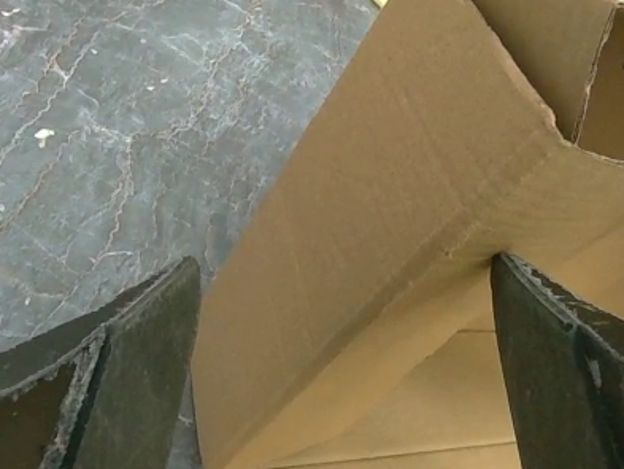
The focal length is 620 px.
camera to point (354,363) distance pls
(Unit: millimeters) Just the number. 178
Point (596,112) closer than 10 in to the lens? yes
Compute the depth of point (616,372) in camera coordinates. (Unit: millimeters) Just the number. 80
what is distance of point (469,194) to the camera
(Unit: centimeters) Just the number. 12.5
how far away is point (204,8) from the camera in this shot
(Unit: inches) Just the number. 14.8
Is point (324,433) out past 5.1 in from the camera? yes
